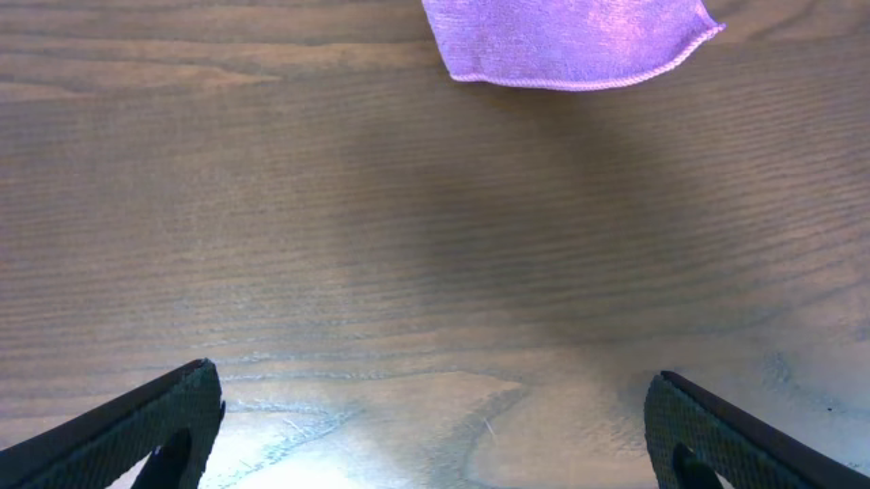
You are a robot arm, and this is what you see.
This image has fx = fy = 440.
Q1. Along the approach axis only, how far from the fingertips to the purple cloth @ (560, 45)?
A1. 0.187 m

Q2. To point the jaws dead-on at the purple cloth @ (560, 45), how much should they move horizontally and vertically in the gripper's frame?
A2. 0.068 m right and 0.070 m up

